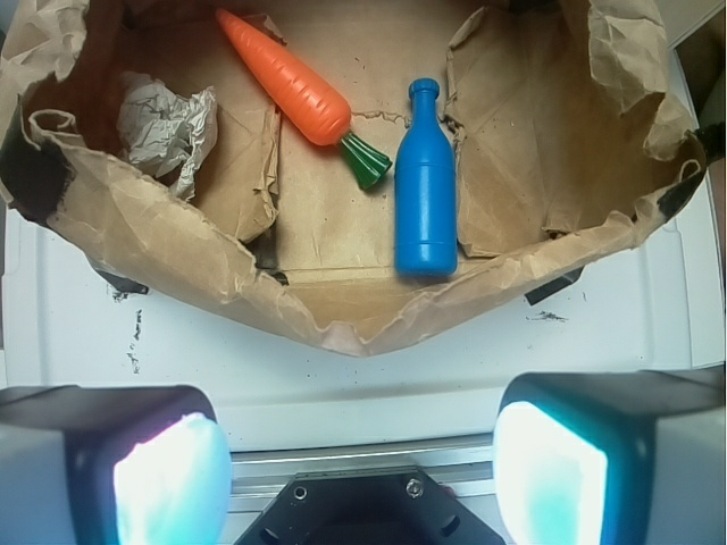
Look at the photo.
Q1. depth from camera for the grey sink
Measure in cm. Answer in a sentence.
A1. I can't see the grey sink here.

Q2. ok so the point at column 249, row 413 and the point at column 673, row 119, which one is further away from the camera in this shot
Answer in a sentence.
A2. The point at column 249, row 413 lies farther out.

